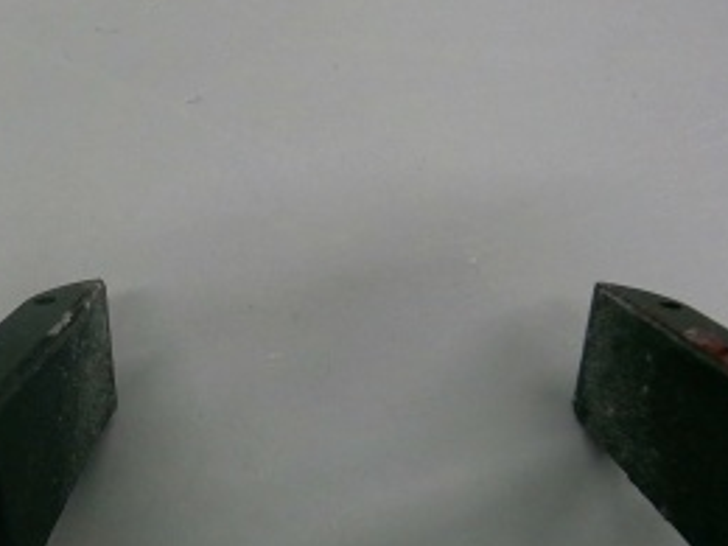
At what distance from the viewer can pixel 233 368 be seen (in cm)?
11.1

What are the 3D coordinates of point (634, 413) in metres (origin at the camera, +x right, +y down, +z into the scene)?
(0.036, 0.019, 0.086)

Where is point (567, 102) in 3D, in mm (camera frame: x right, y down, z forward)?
(47, -40, 150)

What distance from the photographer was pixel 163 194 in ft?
0.416

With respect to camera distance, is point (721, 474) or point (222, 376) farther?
point (222, 376)

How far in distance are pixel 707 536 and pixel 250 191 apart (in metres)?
0.097

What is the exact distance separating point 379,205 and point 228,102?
0.147 feet

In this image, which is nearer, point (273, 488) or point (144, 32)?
point (273, 488)

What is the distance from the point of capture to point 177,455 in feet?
0.336

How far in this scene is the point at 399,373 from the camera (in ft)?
0.373

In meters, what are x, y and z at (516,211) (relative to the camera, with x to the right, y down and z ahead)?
(0.032, -0.013, 0.134)

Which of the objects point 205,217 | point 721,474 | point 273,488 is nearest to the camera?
point 721,474

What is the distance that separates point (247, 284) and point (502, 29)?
0.096m

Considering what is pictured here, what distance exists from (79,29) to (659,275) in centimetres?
14.6

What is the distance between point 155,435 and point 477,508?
2.23 inches

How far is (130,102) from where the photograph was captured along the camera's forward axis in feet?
0.453

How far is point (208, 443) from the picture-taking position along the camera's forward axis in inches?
4.08

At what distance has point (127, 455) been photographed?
10.1 cm

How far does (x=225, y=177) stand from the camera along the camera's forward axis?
0.428ft

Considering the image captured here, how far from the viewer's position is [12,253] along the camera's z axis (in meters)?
0.117

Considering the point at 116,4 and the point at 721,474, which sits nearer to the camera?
the point at 721,474

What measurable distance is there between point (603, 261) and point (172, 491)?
3.72 inches

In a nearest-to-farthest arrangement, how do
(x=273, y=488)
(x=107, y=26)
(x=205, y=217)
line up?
(x=273, y=488) → (x=205, y=217) → (x=107, y=26)
